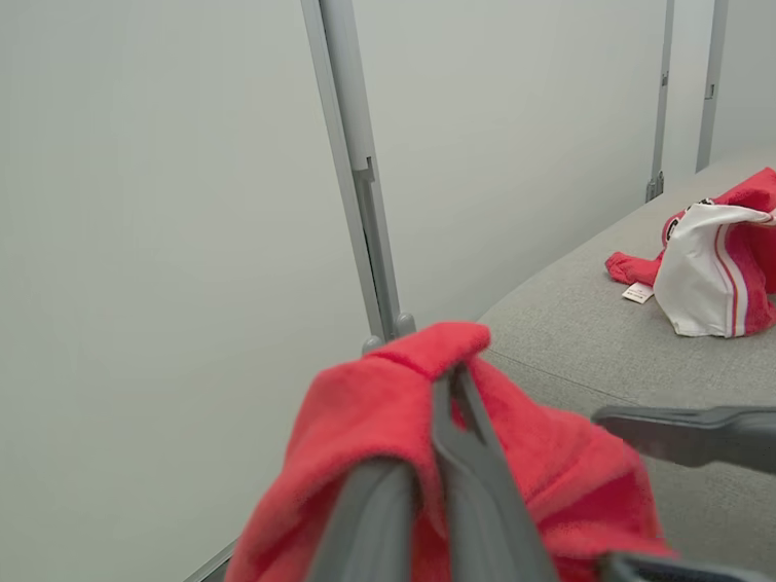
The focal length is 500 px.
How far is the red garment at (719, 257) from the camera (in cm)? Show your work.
True size ≈ 12.7 cm
Opposite edges: (693, 205), (756, 331)
Apparent size = √((756 − 693)² + (331 − 205)²) = 141 px
Distance from the camera = focal length × true size / apparent size = 500 × 12.7 / 141 = 45.0 cm
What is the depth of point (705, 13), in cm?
126.9
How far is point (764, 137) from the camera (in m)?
1.298
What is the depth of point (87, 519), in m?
0.532
